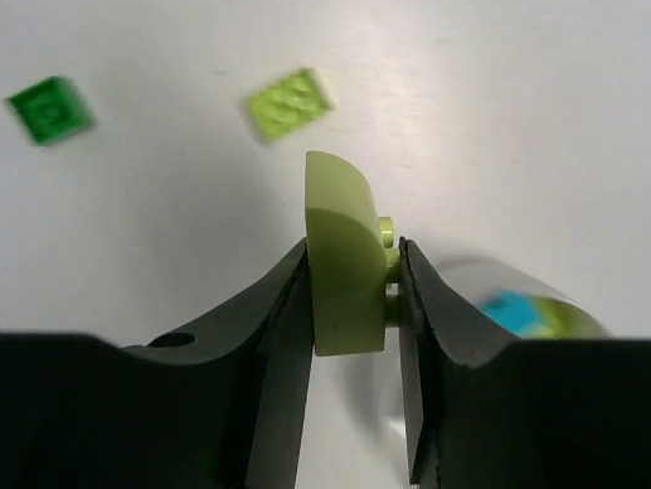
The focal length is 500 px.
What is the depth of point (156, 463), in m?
0.05
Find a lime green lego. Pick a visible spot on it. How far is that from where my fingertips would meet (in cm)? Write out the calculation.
Where the fingertips would meet: pixel (359, 249), depth ≈ 14.9 cm
Lime green lego: pixel (348, 270), depth ≈ 12.7 cm
Ahead = object depth - fingertip depth = 12.7 - 14.9 = -2.2 cm
Right of the fingertips ≈ -0.2 cm
Down from the fingertips ≈ 0.3 cm
Distance = √(ahead² + right² + down²) = √((-2.2)² + (-0.2)² + 0.3²) = 2.2 cm
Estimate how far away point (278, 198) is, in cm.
33.1
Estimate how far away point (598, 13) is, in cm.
34.2
